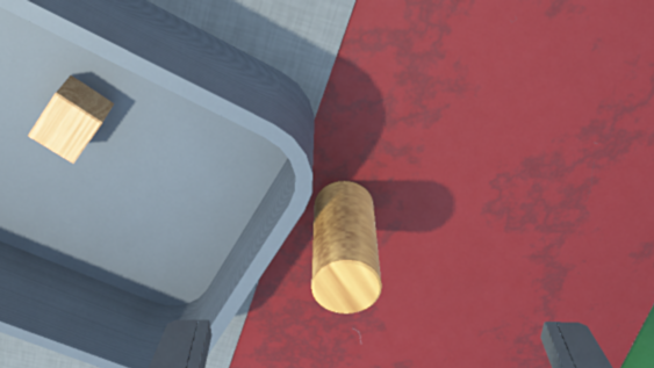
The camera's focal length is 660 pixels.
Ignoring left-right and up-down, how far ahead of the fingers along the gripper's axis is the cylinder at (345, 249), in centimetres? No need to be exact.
15 centimetres in the pointing direction.
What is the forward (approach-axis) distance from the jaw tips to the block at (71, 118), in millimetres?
Approx. 183 millimetres.
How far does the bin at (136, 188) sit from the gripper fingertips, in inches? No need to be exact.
Estimated at 10 inches.
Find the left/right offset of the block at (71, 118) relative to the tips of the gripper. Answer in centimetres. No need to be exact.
Close to 13 centimetres left.
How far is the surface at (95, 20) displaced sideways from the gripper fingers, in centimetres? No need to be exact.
10 centimetres left, roughly.
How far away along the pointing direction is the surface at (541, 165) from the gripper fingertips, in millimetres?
211 millimetres.
